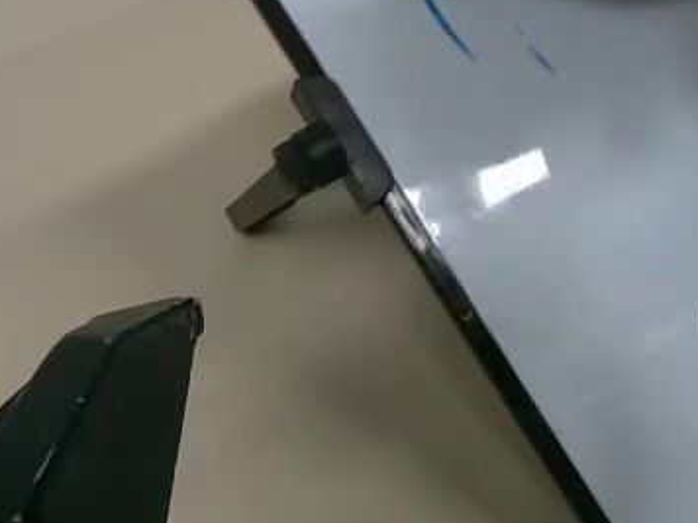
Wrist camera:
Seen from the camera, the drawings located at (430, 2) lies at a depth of 0.184 metres.
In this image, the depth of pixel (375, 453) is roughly 0.209 metres.
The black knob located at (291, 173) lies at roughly 0.167 metres from the camera.
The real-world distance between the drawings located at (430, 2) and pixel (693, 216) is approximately 0.083 metres.
